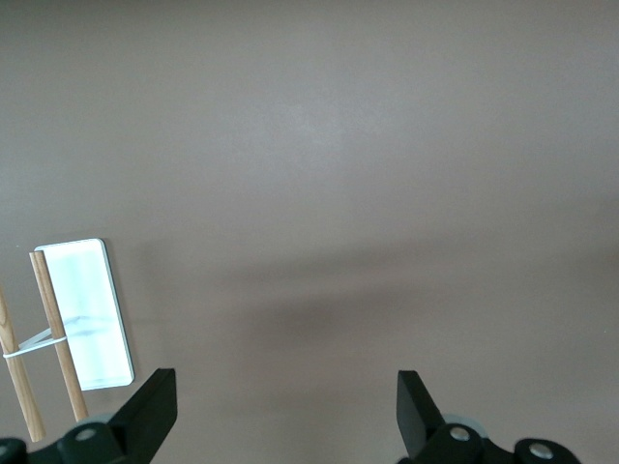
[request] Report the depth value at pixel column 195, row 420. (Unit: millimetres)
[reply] 611mm
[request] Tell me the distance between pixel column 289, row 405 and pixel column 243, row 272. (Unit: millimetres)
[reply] 231mm
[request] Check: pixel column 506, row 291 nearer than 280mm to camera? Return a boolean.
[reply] False
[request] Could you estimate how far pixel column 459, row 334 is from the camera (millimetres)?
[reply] 574mm
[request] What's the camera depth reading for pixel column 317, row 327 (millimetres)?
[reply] 579mm
